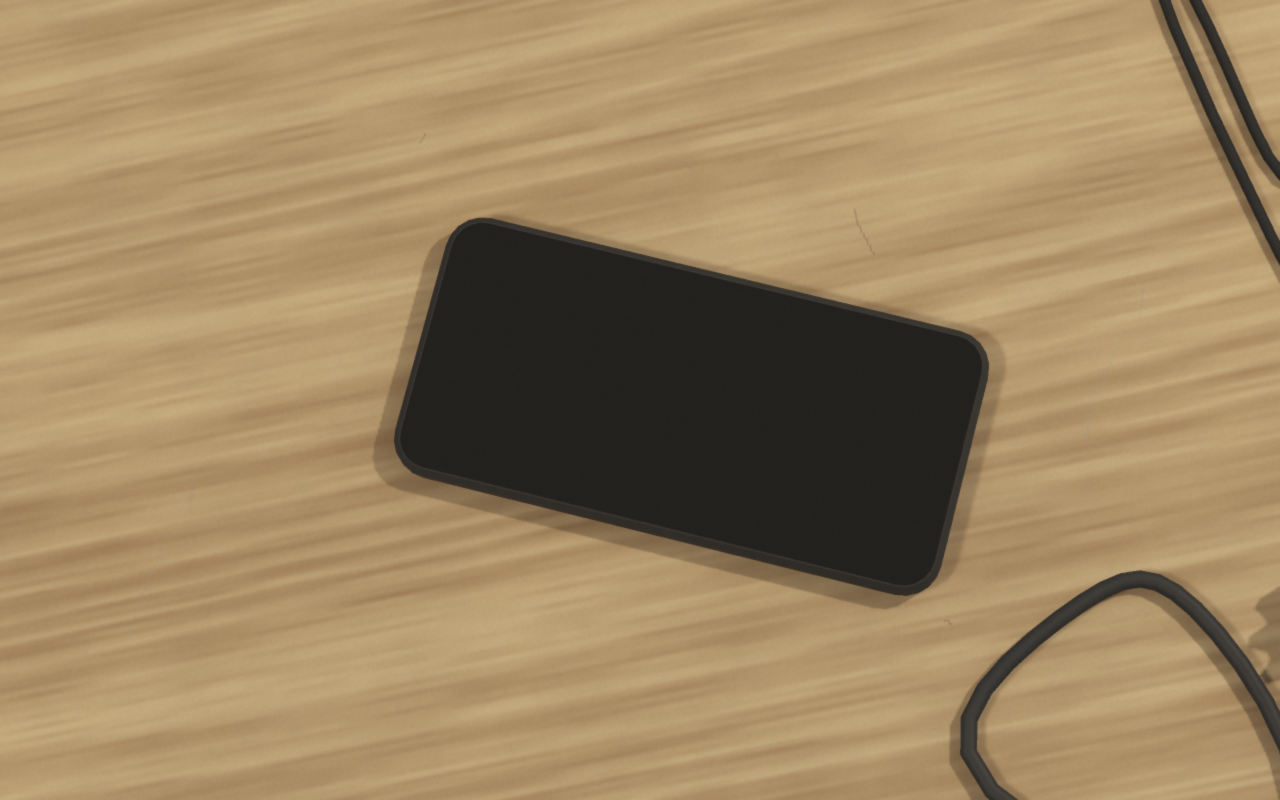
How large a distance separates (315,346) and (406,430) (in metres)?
0.039

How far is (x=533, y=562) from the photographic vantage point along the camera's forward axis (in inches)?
41.85

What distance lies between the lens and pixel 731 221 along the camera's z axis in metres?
1.078

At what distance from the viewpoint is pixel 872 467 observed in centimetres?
105.4

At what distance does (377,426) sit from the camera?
1073 mm

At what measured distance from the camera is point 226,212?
3.569ft

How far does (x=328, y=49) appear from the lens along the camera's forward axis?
109.5 cm

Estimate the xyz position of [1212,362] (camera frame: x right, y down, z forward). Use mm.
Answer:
(159, -10, 1062)

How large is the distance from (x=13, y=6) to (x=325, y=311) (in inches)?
5.13

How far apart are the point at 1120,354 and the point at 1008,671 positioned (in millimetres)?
95

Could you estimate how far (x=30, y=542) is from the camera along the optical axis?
107.3 centimetres

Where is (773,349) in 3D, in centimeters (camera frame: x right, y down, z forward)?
(3.7, -1.4, 106.2)

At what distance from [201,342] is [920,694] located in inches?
8.90

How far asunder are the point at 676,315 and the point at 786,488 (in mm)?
58

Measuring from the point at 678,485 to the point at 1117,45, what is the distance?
0.583 feet

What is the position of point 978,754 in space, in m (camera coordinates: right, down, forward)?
(0.093, 0.097, 1.041)

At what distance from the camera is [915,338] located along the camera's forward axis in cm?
106.0

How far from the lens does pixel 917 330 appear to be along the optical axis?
1060 mm
